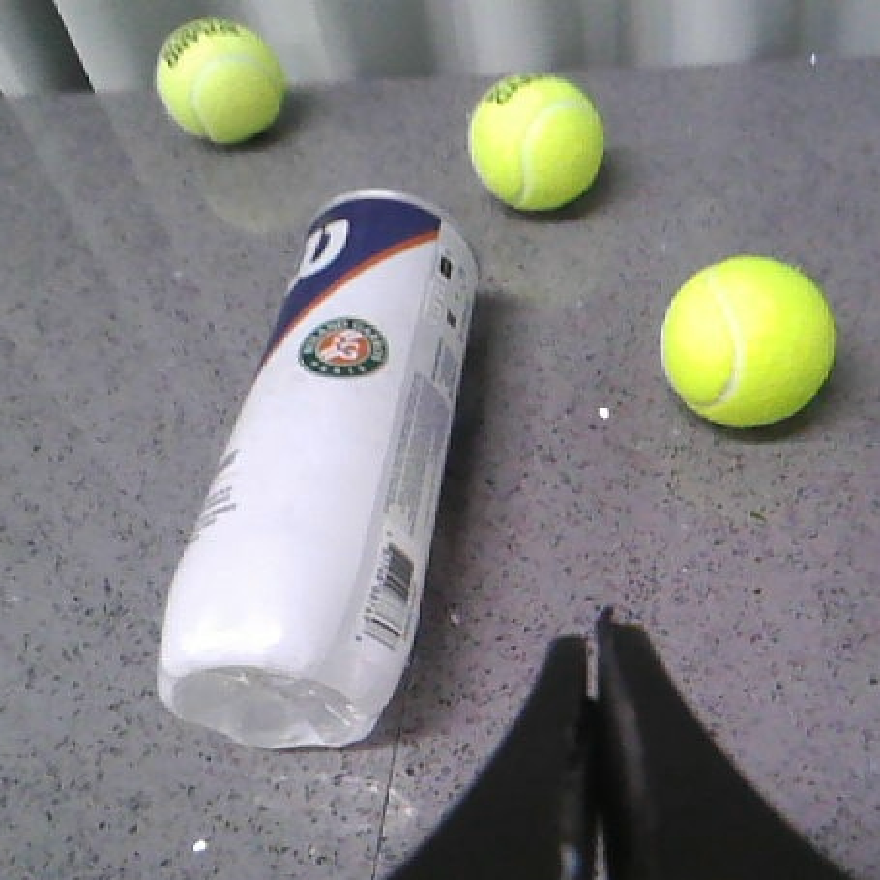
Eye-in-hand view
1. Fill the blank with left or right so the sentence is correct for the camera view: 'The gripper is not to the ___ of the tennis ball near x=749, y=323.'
Right.
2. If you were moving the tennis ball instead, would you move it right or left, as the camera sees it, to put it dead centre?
Left.
